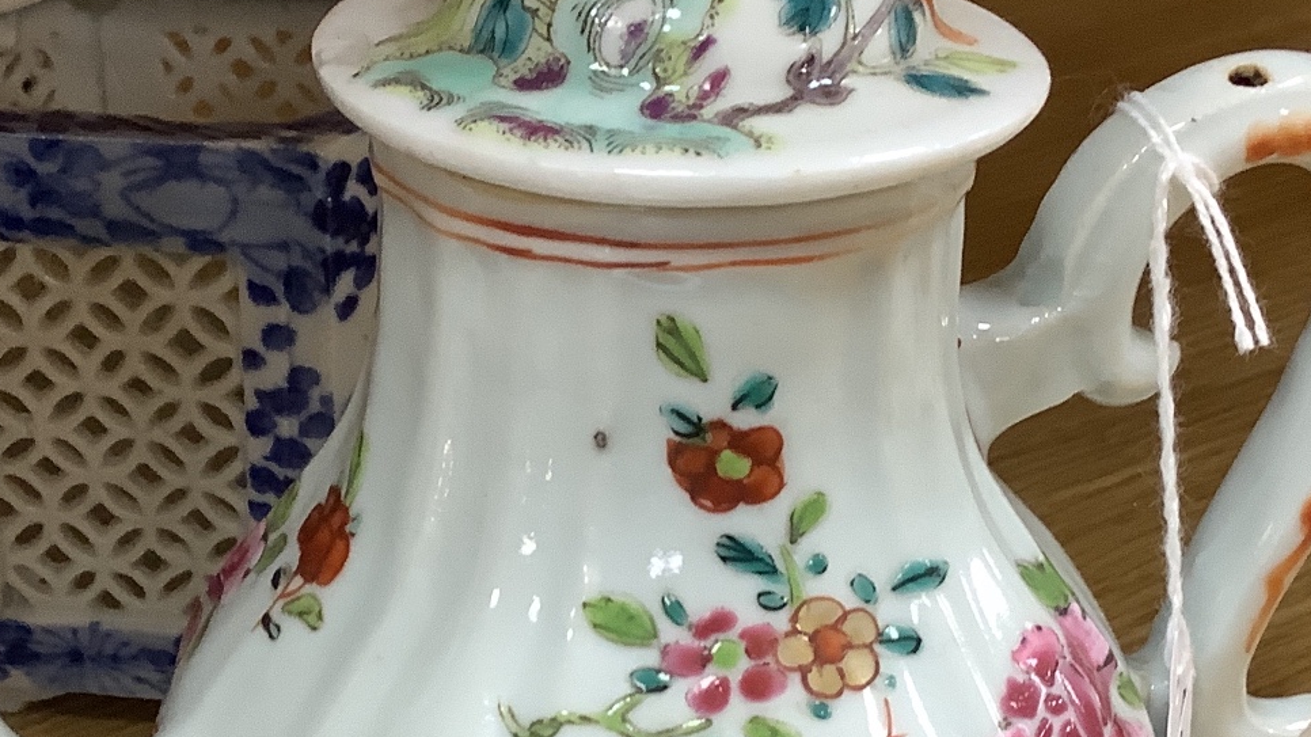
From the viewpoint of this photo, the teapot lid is 0.345 m away.
